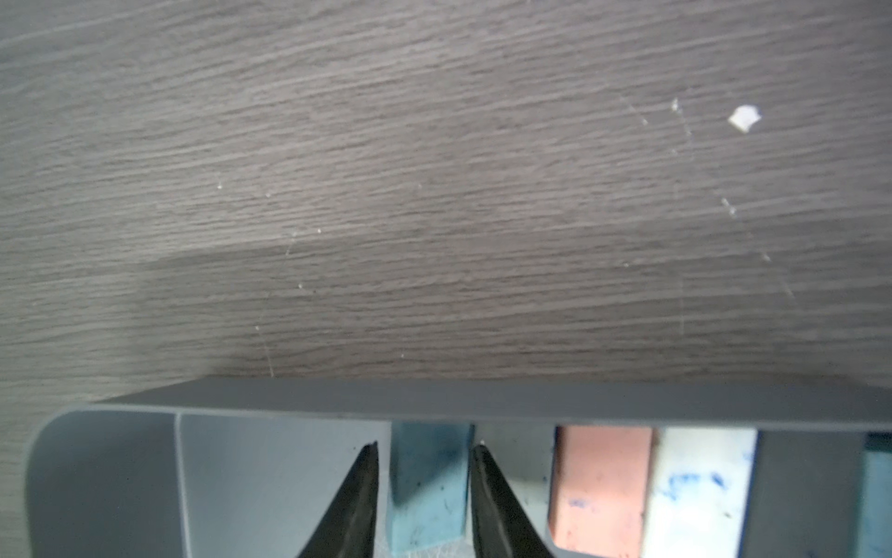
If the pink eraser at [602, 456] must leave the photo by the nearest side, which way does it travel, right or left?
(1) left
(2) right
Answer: 2
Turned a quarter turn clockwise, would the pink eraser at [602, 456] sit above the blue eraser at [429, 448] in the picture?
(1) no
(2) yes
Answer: 1
